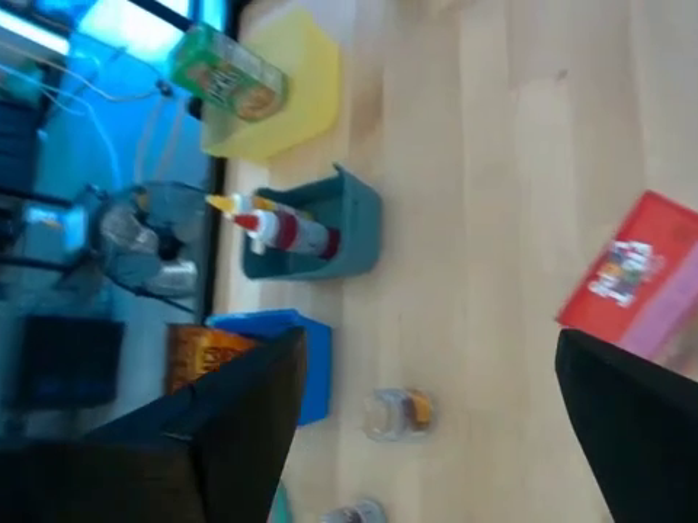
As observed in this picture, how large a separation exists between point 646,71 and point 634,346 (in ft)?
0.755

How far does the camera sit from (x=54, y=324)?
8.679 ft

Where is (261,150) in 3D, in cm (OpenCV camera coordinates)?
(-10.8, -13.7, 59.4)

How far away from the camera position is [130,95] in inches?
136.32

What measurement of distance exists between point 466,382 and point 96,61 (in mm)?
4634

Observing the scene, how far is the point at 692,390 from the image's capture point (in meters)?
0.070

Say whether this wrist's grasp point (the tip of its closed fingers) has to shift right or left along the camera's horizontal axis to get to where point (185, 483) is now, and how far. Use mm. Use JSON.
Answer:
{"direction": "left", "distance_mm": 39}

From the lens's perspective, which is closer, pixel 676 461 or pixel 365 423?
pixel 676 461

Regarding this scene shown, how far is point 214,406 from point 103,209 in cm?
199.8

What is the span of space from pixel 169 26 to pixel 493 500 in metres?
3.536

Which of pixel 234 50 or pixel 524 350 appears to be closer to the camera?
pixel 524 350

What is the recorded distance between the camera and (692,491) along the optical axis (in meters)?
0.061

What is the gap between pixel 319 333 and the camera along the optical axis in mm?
466

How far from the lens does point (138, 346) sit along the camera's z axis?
2708 millimetres

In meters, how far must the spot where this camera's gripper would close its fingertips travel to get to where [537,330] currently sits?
0.259

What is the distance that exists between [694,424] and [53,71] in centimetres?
515.4

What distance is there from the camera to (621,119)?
0.320 meters

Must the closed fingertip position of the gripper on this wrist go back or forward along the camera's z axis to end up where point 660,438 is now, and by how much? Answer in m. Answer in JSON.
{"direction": "back", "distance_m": 0.041}

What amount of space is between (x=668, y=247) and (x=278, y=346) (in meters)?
0.172

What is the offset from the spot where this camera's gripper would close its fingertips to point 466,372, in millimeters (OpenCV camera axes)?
(75, 69, 262)

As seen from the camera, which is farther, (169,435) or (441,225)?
(441,225)

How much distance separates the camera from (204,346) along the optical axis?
1.574 feet

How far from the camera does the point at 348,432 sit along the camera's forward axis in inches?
17.48

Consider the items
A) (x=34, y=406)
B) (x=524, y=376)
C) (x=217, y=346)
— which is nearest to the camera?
(x=524, y=376)

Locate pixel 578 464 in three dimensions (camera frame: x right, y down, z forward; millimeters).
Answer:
(153, 136, 301)

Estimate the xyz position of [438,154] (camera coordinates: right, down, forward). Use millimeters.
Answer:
(83, -98, 430)

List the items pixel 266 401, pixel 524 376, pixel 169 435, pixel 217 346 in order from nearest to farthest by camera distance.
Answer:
pixel 169 435, pixel 266 401, pixel 524 376, pixel 217 346
